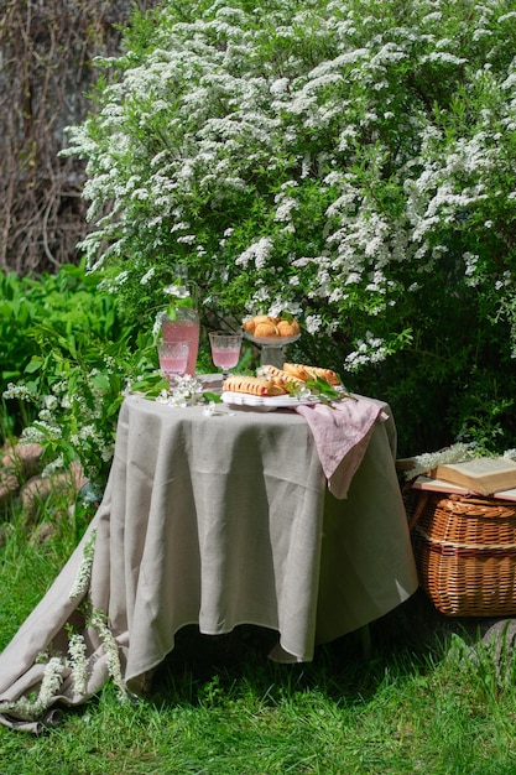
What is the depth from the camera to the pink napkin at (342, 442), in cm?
246.3
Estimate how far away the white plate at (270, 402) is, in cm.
251.6
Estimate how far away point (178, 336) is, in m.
2.75
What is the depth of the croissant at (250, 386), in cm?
254.7
